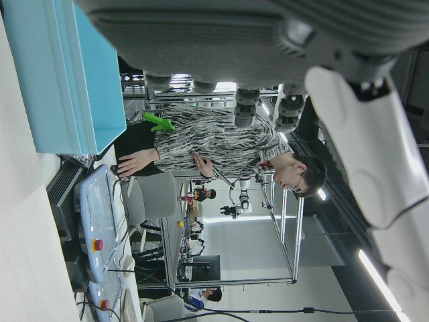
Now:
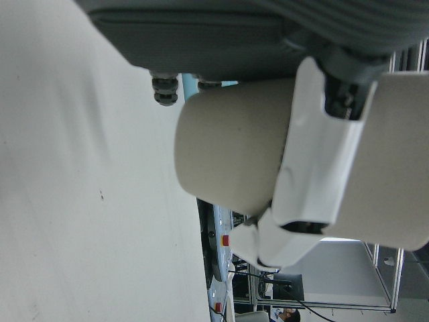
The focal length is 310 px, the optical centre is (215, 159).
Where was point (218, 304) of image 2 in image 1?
[105, 301]
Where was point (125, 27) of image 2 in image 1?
on the gripper
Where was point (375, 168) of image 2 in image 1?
out of view
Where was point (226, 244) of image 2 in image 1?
[98, 249]
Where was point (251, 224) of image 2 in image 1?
out of view
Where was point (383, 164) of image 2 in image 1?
out of view
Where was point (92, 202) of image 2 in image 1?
out of view
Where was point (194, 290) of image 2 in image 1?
[50, 300]
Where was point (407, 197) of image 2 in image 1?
out of view
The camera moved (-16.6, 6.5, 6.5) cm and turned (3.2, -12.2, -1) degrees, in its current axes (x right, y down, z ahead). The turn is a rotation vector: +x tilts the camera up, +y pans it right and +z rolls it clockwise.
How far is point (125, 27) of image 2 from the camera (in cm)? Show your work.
In image 1: it moves with the camera, so can't triangulate
Estimated depth ≈ 7.8 cm
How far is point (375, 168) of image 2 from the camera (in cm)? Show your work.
In image 1: out of view, so can't triangulate
Estimated depth ≈ 8.9 cm
